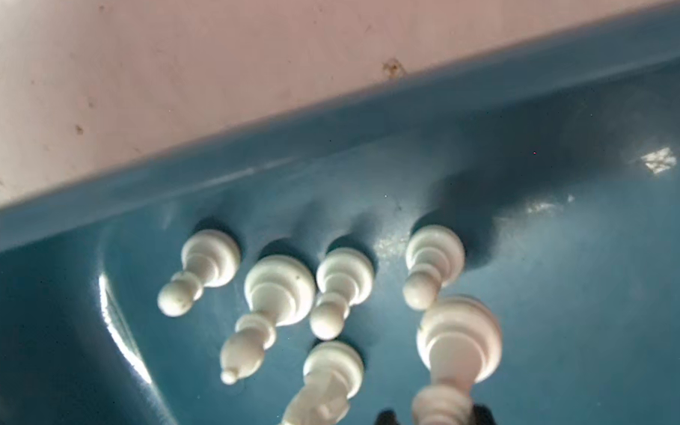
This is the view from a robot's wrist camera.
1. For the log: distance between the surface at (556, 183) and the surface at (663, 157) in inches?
1.0 inches.
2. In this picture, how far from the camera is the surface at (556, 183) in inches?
4.7 inches.
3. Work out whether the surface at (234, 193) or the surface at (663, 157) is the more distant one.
The surface at (234, 193).
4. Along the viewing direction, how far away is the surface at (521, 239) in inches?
5.1 inches.
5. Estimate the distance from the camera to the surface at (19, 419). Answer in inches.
6.2 inches.
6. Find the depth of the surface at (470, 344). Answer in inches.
4.2 inches.
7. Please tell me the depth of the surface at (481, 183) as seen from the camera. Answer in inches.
5.0 inches.
